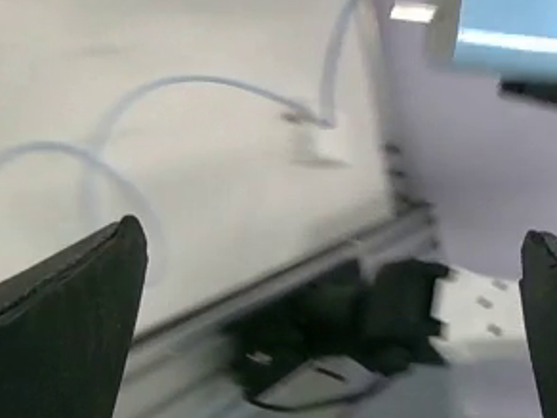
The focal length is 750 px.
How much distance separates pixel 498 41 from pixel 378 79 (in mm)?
702

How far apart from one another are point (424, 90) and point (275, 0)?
9.83 inches

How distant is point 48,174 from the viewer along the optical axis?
0.498 m

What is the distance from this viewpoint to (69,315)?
0.118 m

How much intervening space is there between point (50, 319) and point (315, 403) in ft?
1.967

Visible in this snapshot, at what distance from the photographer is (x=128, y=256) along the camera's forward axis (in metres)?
0.145

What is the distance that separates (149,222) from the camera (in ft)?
1.848

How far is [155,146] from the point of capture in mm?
571

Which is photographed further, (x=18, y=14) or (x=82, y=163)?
(x=82, y=163)

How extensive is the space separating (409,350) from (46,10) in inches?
14.05

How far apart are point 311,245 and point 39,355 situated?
61.9 cm

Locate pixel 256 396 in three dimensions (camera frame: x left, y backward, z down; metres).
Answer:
(0.016, -0.614, 0.148)

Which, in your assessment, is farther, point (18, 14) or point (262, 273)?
point (262, 273)

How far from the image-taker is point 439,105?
34.09 inches

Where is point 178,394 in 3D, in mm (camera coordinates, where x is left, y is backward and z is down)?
(72, -572, 135)

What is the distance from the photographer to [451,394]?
939mm

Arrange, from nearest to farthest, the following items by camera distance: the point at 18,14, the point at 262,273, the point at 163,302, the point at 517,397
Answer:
the point at 18,14 → the point at 163,302 → the point at 262,273 → the point at 517,397

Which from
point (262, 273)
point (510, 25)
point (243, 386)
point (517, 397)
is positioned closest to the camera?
point (510, 25)

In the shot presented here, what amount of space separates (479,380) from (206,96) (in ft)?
1.747

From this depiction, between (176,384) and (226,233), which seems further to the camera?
(226,233)

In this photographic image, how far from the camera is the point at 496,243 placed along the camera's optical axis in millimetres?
872

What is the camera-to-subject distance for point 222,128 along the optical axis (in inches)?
24.93

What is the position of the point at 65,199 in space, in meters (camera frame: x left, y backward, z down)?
(0.137, -0.506, -0.007)
